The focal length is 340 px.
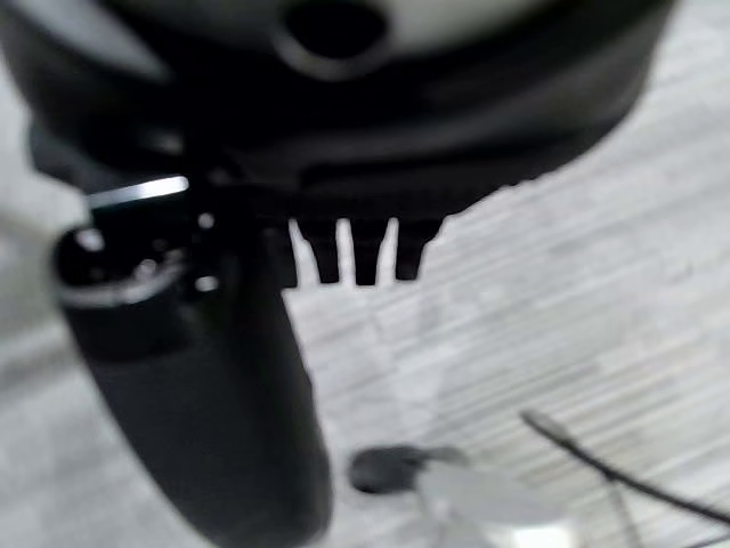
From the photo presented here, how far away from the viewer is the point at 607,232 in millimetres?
633

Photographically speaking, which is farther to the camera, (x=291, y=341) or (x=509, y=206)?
(x=509, y=206)

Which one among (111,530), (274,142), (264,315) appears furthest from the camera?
(111,530)

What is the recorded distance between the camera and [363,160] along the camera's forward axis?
0.055 m

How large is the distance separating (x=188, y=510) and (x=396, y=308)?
1.833ft

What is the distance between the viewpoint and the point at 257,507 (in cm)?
7.9

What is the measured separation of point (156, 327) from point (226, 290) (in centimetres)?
1.2

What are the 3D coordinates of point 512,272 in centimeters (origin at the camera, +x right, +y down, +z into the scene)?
(27.5, -2.5, 63.4)

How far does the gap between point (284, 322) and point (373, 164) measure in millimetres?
42

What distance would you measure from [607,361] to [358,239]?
0.627m

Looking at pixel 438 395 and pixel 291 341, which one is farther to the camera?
pixel 438 395

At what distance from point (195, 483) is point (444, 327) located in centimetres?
57.8

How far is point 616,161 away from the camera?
2.171 feet

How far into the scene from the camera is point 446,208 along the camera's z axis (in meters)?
0.068

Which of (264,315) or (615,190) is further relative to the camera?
(615,190)

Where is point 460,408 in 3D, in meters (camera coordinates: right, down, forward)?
(0.165, 0.210, 0.590)

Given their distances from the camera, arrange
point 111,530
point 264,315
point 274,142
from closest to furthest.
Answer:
point 274,142 < point 264,315 < point 111,530

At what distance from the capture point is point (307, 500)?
0.282ft

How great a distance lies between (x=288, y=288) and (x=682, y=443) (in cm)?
73.1

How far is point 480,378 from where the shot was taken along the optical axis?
599 millimetres

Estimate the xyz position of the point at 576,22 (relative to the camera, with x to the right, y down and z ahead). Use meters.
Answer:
(0.027, -0.034, 0.044)

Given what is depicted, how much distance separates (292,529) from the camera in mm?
84

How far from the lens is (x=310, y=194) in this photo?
64mm
